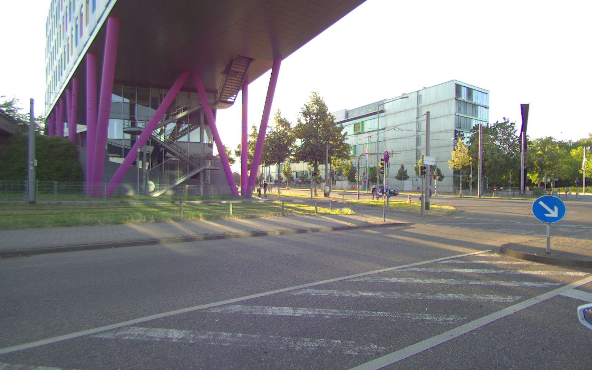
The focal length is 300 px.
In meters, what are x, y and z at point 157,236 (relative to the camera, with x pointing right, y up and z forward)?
(-3.97, -1.34, 8.57)

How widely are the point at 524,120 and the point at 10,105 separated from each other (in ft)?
313

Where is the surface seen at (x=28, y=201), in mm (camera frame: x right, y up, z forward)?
(-16056, -801, 18077)

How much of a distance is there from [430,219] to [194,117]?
2867cm

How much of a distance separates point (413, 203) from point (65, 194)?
26.9 metres

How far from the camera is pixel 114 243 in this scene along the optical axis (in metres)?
7.85

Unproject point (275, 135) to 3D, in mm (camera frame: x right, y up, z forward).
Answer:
(-3625, 7980, 48918)

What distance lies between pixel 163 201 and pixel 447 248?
19.5 meters

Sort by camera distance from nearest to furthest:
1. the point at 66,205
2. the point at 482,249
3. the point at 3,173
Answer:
the point at 482,249 → the point at 66,205 → the point at 3,173

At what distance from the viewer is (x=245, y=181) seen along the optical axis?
32991mm

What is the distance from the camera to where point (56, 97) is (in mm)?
42930

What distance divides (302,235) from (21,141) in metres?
34.6

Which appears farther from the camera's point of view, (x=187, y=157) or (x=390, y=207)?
(x=187, y=157)

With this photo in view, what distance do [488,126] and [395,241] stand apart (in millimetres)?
76565

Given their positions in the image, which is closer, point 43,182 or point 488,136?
point 43,182

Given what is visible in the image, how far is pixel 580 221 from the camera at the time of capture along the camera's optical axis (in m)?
13.9

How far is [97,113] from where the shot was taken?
22252 millimetres

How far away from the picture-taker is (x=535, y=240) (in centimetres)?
803

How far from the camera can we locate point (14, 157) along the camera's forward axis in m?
27.7

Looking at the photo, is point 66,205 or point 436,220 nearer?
point 436,220

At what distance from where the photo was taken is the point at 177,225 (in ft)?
34.6

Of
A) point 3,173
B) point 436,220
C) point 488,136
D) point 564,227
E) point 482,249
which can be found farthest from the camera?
point 488,136

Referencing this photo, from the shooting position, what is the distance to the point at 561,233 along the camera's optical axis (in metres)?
9.95
